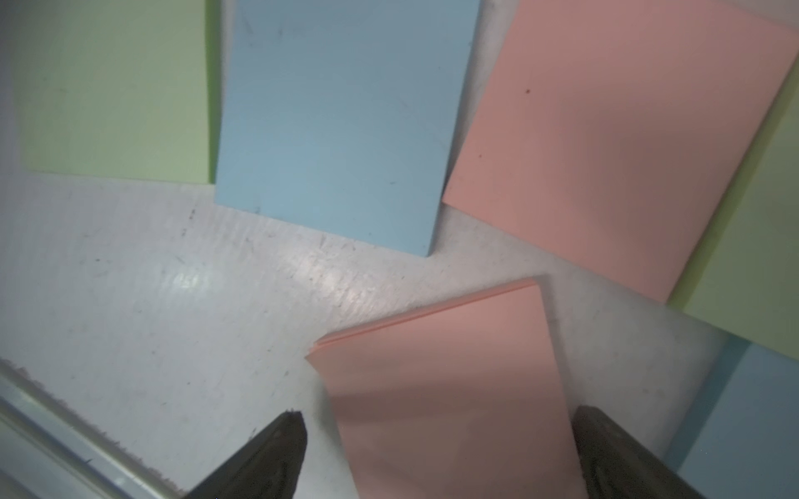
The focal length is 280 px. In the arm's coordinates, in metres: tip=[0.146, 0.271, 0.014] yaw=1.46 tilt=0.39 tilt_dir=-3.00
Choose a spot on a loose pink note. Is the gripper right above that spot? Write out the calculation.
Loose pink note: pixel (445, 389)
Spot straight below the gripper: (427, 418)
Error right in the picture: about 0.006 m
Error up in the picture: about 0.011 m
Picture right, in the arm's axes = (cos(yaw), sin(yaw)) = (cos(1.46), sin(1.46)) = (0.111, 0.994)
Picture up, in the arm's axes = (-sin(yaw), cos(yaw)) = (-0.994, 0.111)
Move = error right * picture right + error up * picture up = 0.006 * (0.111, 0.994) + 0.011 * (-0.994, 0.111) = (-0.010, 0.007) m
Goal = tip + move = (0.146, 0.271) + (-0.010, 0.007) = (0.136, 0.278) m
Length of the move = sqrt((-0.010)^2 + 0.007^2) = 0.012 m
Lined up (within 0.02 m)? 0.012 < 0.02, so yes
